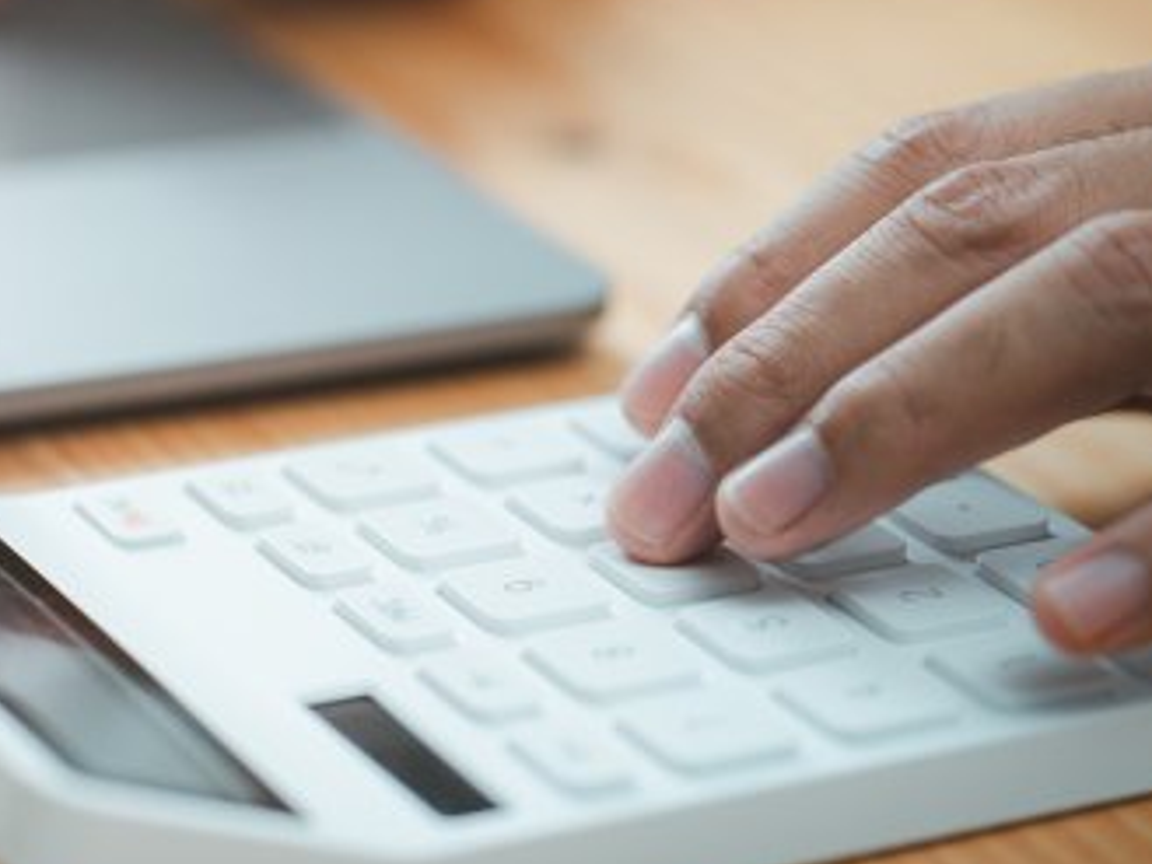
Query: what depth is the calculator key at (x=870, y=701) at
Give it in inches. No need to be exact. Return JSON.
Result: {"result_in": 21}
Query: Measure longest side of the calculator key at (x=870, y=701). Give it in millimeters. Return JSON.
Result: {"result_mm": 21}
